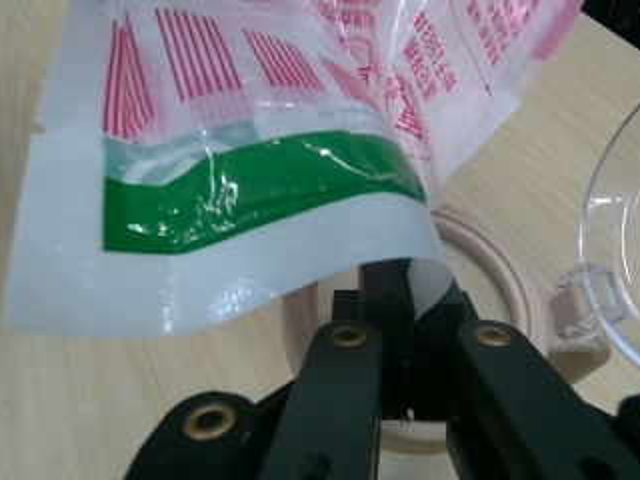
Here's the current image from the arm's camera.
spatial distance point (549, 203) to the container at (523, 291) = 18.1 centimeters.
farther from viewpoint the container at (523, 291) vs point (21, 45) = Point (21, 45).
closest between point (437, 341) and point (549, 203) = Point (437, 341).
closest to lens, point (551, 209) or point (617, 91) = Point (551, 209).
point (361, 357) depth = 6.7 centimeters.
